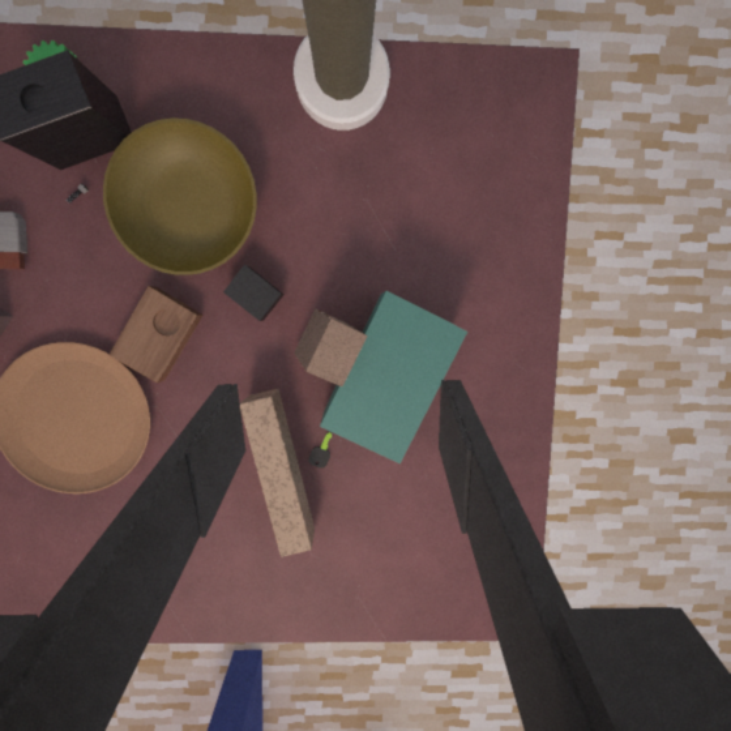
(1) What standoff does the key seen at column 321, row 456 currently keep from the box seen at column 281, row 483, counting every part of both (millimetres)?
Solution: 12 mm
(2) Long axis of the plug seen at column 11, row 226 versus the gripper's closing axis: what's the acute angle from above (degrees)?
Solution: 88 degrees
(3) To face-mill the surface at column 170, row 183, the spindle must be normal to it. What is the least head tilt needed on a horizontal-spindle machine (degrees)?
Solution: 90 degrees
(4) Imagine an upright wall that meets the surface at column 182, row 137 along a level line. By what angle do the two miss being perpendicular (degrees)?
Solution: 50 degrees
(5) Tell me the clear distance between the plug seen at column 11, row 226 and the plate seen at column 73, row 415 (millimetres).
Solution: 76 mm
